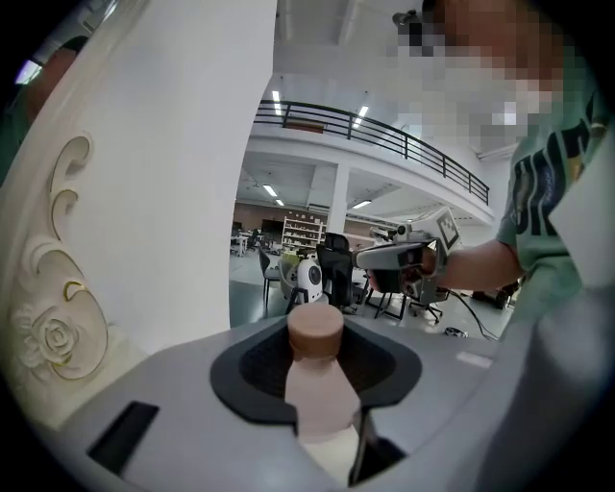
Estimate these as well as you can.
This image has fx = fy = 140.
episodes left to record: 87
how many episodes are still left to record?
there are 87 episodes left to record.
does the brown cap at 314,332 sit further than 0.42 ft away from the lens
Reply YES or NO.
NO
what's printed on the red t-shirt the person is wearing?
the t-shirt is actually green, with dark lettering on it.
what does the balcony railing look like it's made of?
it looks like dark painted metal.
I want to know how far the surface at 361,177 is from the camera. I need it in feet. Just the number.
10.3
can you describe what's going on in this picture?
it's a fisheye view of a big white room with an upper balcony, where a person stands at the right holding a device near an ornate white frame, with chairs and shelves in the background.
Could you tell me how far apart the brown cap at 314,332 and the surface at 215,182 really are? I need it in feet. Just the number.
1.8
